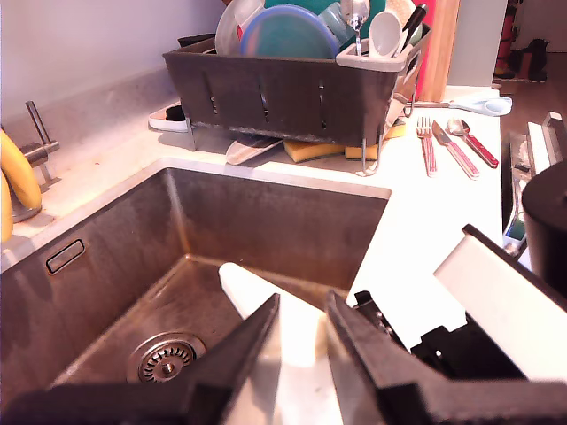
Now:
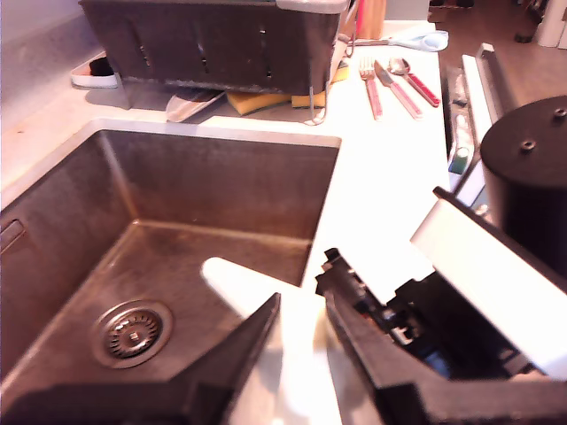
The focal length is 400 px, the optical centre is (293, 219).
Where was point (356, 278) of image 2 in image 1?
[383, 321]
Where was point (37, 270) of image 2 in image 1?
[90, 290]
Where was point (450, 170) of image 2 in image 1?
[508, 235]
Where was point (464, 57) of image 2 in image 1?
[530, 124]
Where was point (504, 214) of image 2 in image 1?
[545, 264]
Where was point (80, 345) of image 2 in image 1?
[116, 369]
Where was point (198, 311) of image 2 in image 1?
hidden
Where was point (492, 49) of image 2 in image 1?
[559, 117]
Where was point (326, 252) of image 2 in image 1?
[356, 294]
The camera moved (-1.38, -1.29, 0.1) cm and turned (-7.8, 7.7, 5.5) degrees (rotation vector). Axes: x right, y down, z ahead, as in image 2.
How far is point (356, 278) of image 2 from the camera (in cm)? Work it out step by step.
Match in image 1: (383, 321)
Lens distortion: small
Without the rotation = (383, 321) rotated by (7.8, -7.7, -5.5) degrees = (333, 257)
Shift in x = 333 - 356 = -23 px
Pixels from centre = 333 - 293 = 40 px
Depth = (focal length · move right - pixels from centre · move ahead) / shift = (400 · (-1.38) - 40 · 0.1) / (-23) = (-552 - 4) / (-23) = -556 / (-23) = 24.2 cm
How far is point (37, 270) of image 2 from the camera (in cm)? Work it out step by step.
Match in image 1: (90, 290)
Lens distortion: small
Without the rotation = (90, 290) rotated by (7.8, -7.7, -5.5) degrees = (28, 261)
Shift in x = 28 - 37 = -9 px, too small to triangulate
Estimated depth ≈ 56.2 cm
